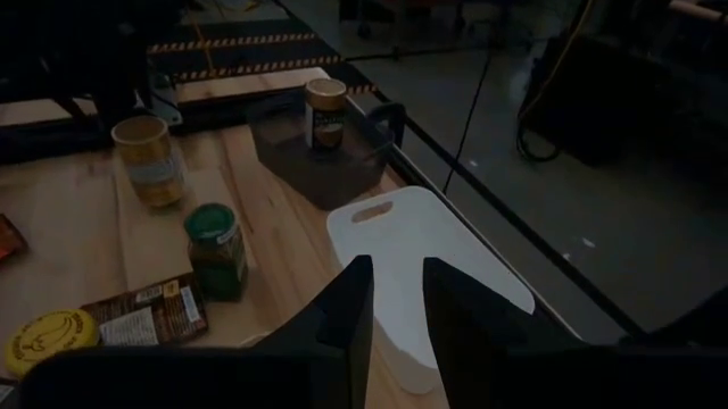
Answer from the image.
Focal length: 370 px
Alignment check: must the yellow lid move left or right in the picture to be in line with the fixed gripper? Right
The green-lidded jar doesn't move. Which direction in the frame, up or down, does the dark bin @ column 340, row 165 have to travel to reach it? Down
Image-space vertical direction needed to move the brown packet onto the dark bin @ column 340, row 165: up or down? Up
Does the gripper lie to the right of the green-lidded jar in the frame? Yes
